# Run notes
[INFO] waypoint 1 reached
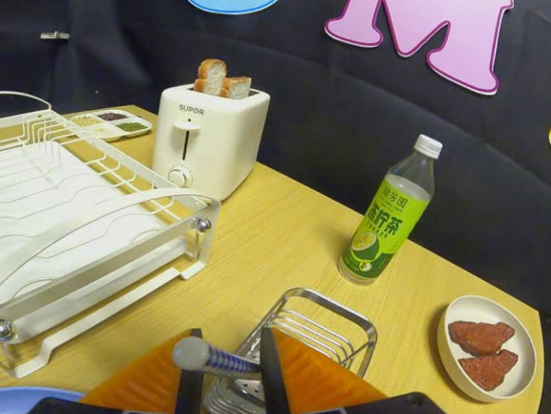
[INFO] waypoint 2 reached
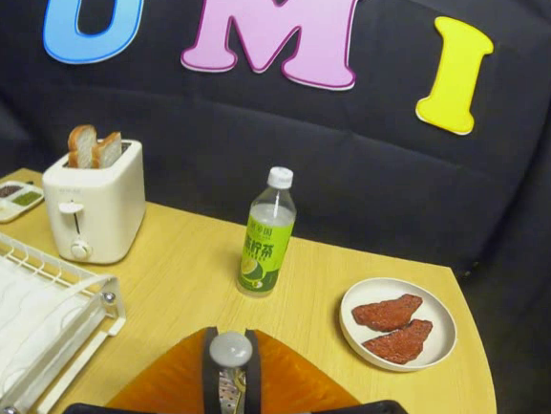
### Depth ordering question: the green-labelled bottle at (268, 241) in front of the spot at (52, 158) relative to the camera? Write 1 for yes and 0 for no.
1

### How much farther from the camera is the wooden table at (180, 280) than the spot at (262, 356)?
333 millimeters

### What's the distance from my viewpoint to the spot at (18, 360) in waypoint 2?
223 millimeters

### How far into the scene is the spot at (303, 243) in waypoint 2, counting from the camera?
609 millimeters

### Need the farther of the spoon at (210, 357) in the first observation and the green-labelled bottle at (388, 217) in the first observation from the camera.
the green-labelled bottle

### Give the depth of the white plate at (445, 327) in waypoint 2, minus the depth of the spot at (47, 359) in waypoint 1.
239 millimeters

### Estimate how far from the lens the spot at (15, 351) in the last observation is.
233 millimeters

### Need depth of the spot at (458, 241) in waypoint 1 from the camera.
590 millimeters

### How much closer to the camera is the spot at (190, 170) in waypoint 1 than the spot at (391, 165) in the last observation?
258 millimeters

